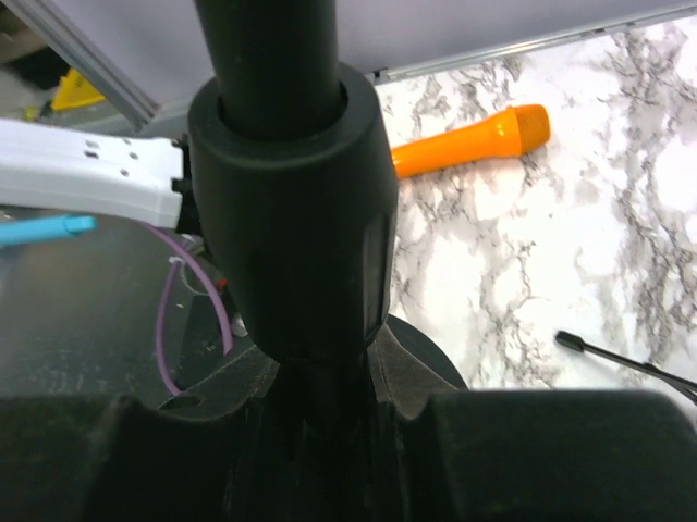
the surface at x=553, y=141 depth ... 16.9 in
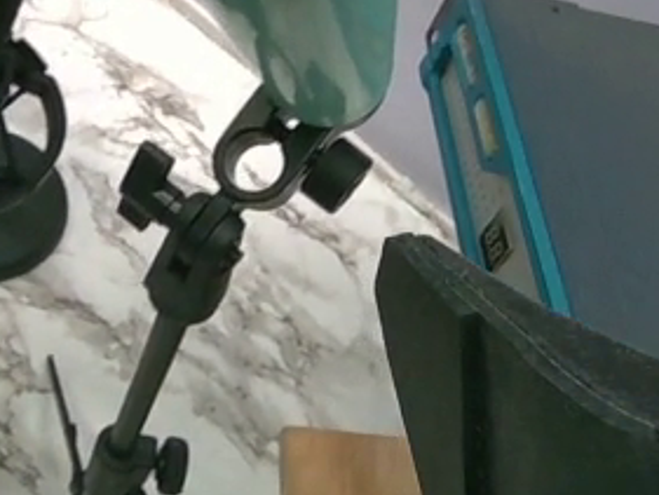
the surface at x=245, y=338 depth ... 22.5 in
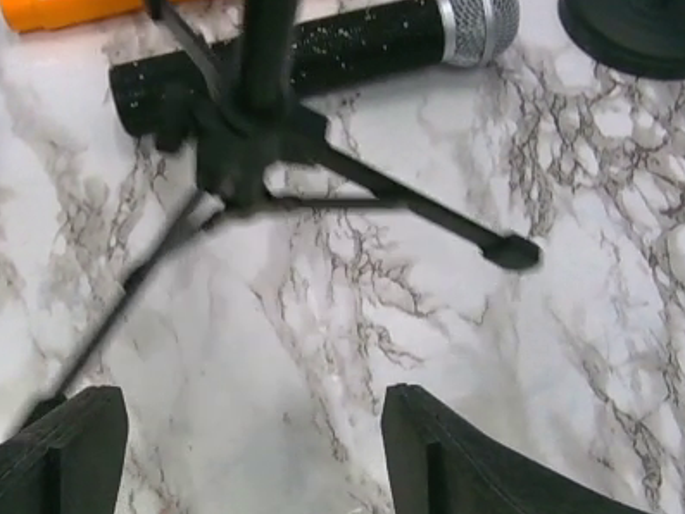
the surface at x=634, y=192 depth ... 15.0 in
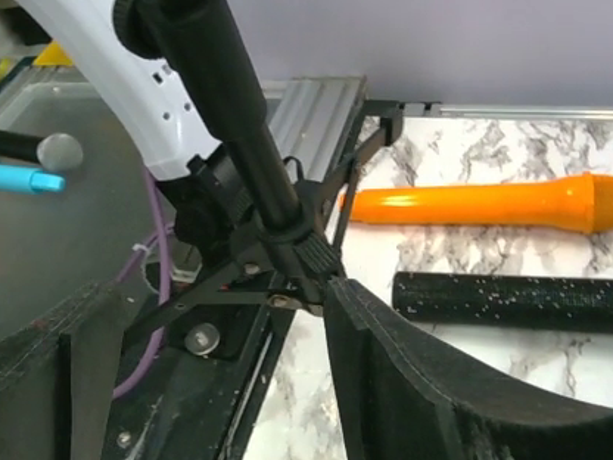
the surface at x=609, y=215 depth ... 18.5 in
